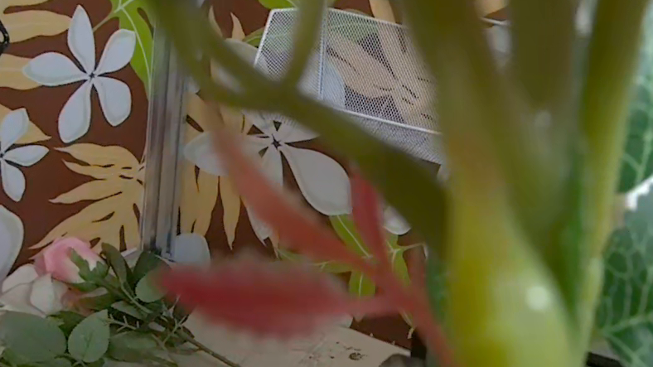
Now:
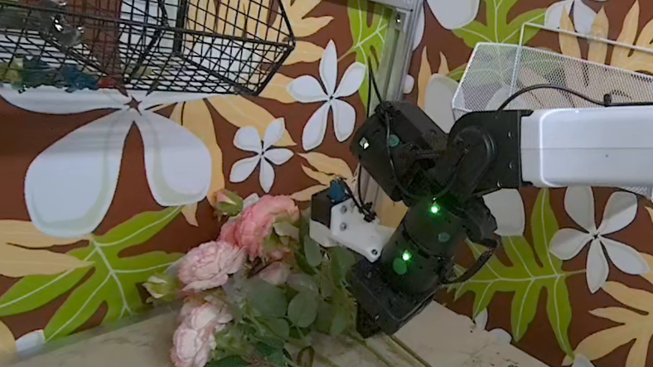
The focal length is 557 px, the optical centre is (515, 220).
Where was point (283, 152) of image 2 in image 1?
[33, 150]
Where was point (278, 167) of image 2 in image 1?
[29, 169]
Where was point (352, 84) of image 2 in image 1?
[120, 57]
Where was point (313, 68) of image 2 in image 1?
[58, 42]
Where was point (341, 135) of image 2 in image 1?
[114, 118]
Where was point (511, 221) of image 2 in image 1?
[337, 200]
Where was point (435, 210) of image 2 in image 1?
moved
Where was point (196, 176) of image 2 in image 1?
out of view
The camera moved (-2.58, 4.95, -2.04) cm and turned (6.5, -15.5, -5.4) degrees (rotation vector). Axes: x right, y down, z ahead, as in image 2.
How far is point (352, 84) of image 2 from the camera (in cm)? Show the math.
Match in image 1: (120, 57)
Lens distortion: small, but non-square pixels can throw off triangulation
Estimated depth ≈ 82.7 cm
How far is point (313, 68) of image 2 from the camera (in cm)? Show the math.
Match in image 1: (58, 42)
Lens distortion: small, but non-square pixels can throw off triangulation
Estimated depth ≈ 74.6 cm
